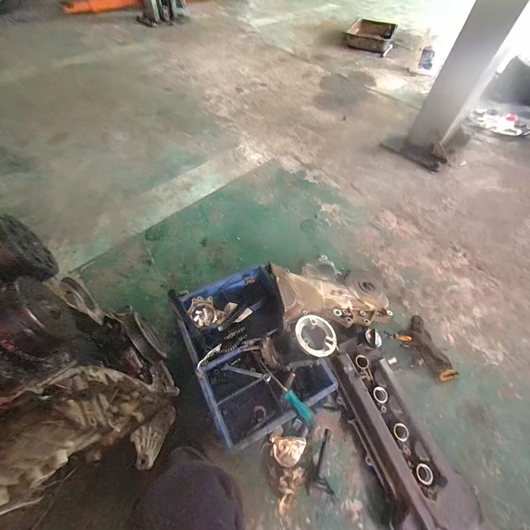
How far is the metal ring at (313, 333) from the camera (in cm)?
72.1
